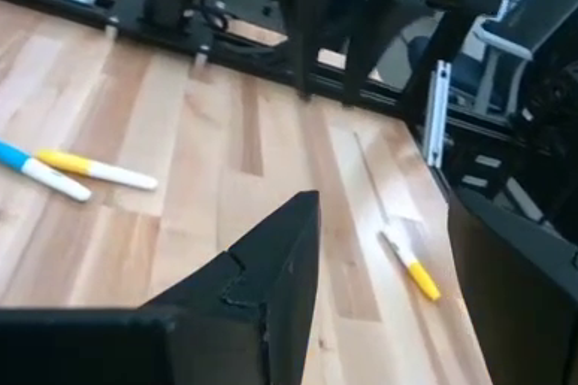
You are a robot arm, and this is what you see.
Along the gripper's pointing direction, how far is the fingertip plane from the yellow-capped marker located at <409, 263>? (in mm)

roughly 283 millimeters

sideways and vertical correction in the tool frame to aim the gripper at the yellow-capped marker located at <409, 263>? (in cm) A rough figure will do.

right 5 centimeters; down 21 centimeters

